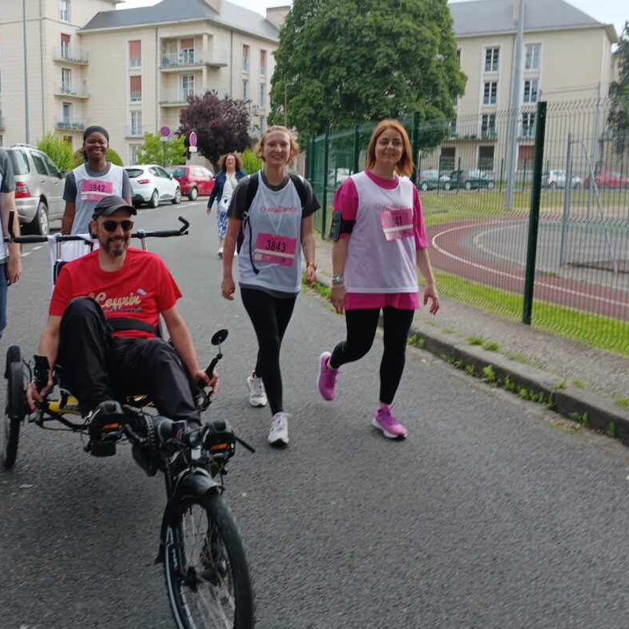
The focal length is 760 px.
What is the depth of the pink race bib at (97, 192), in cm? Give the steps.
Opposite edges: (80, 190), (115, 191)
Physical size ≈ 24.4 cm
Apparent size = √((115 - 80)² + (191 - 190)²) = 35 px
Distance from the camera = focal length × physical size / apparent size = 760 × 24.4 / 35 = 529.8 cm
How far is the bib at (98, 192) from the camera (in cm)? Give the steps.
Opposite edges: (80, 191), (115, 191)
Physical size ≈ 24.0 cm
Apparent size = 115 - 80 = 35 px
Distance from the camera = focal length × physical size / apparent size = 760 × 24.0 / 35 = 521.1 cm
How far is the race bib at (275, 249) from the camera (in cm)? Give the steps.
Opposite edges: (255, 243), (297, 249)
Physical size ≈ 22.2 cm
Apparent size = √((297 - 255)² + (249 - 243)²) = 42 px
Distance from the camera = focal length × physical size / apparent size = 760 × 22.2 / 42 = 401.7 cm
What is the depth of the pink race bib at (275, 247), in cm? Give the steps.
Opposite edges: (255, 245), (296, 251)
Physical size ≈ 21.9 cm
Apparent size = √((296 - 255)² + (251 - 245)²) = 41 px
Distance from the camera = focal length × physical size / apparent size = 760 × 21.9 / 41 = 406.0 cm
